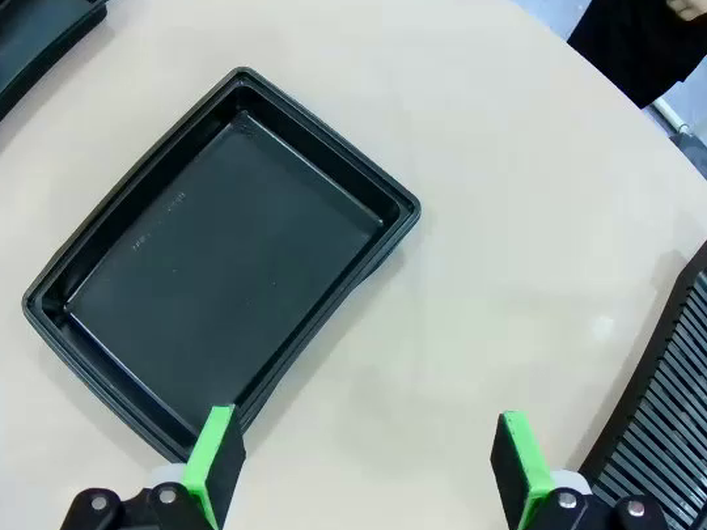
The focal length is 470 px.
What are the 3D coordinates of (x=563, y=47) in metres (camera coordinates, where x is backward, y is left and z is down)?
(-0.332, -0.172, -0.182)

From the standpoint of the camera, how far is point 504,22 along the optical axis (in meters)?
0.328

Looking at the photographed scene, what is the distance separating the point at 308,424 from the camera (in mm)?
249

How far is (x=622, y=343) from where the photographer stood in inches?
11.25

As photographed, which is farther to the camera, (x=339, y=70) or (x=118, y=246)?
(x=339, y=70)

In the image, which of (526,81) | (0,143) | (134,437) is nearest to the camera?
(134,437)

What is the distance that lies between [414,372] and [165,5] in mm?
311

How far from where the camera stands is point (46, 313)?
8.46 inches

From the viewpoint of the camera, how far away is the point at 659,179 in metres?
0.319

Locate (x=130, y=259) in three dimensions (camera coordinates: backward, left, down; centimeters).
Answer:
(-25.2, 13.0, -0.4)

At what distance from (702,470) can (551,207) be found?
23.2 centimetres

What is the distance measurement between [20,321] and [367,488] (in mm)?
234

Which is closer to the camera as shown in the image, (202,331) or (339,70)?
(202,331)

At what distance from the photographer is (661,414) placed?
0.257 m

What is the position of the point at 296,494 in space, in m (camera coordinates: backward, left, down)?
(-0.239, 0.032, 0.128)

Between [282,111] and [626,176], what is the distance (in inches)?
10.13

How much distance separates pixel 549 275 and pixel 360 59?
0.192 m

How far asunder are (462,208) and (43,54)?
11.99 inches

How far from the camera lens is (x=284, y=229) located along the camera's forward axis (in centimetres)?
27.0

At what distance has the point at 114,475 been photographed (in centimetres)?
22.7

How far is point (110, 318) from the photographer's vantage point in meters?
0.244

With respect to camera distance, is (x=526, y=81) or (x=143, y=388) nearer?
(x=143, y=388)

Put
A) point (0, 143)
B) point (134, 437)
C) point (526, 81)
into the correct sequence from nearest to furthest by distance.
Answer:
point (134, 437)
point (0, 143)
point (526, 81)
